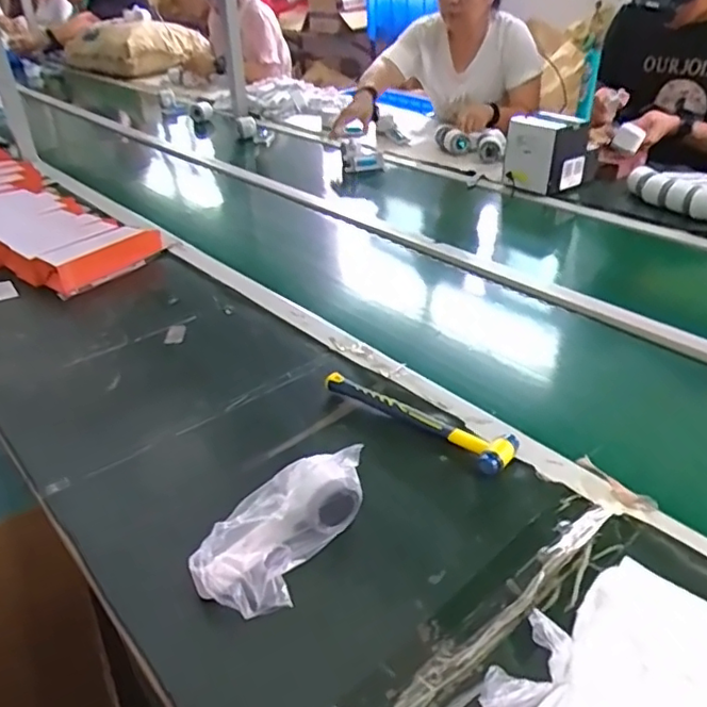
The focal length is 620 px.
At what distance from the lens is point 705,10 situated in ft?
4.55

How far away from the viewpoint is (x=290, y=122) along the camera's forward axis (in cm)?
215.6

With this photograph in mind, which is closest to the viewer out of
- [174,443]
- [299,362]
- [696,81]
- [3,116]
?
[174,443]

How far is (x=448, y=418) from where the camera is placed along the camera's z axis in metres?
0.73

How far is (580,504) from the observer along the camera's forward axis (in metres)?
0.62

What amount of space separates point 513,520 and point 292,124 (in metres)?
1.87

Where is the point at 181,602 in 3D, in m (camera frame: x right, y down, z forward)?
(-0.158, 0.229, 0.575)

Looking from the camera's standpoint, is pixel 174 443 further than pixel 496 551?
Yes

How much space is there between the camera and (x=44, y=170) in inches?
64.08

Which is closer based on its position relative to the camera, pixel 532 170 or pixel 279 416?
pixel 279 416

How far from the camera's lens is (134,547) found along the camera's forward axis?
60.8 centimetres

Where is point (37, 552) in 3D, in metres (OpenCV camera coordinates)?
(-0.421, 0.265, 0.832)

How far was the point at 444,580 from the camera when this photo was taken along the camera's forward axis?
555mm

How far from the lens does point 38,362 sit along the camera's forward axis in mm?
886

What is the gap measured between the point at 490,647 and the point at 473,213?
5.741 ft

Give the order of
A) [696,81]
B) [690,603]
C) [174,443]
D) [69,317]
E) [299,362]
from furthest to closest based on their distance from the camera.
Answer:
1. [696,81]
2. [69,317]
3. [299,362]
4. [174,443]
5. [690,603]

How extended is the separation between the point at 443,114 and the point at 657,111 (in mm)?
638

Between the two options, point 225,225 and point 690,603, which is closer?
point 690,603

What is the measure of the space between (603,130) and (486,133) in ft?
0.96

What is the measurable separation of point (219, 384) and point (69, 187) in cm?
101.0

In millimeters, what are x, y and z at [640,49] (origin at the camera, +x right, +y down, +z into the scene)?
(707, -749, 1536)

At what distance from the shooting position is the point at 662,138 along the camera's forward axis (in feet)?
4.90

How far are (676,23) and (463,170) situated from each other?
55.6 centimetres
